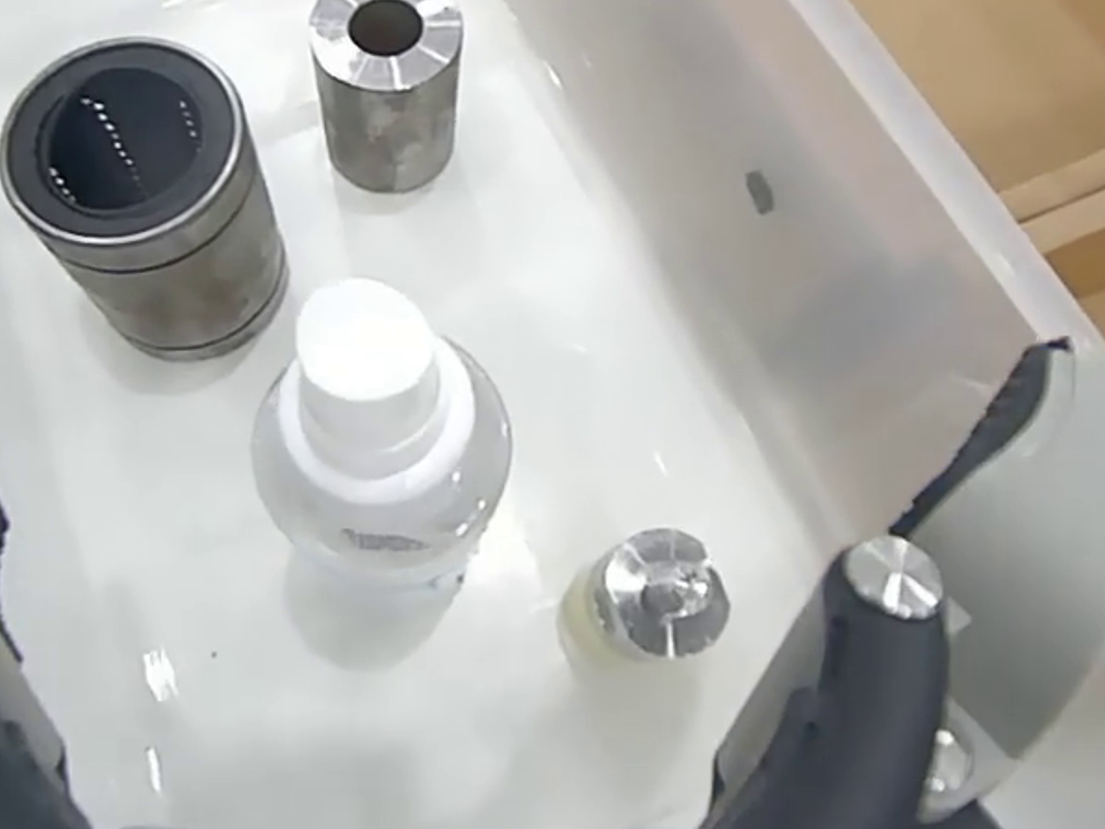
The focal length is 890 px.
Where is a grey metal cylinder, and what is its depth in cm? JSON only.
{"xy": [390, 91], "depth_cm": 21.1}
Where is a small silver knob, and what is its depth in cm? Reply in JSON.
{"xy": [653, 599], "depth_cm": 17.1}
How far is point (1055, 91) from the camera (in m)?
0.265
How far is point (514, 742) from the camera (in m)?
0.205
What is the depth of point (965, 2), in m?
0.279
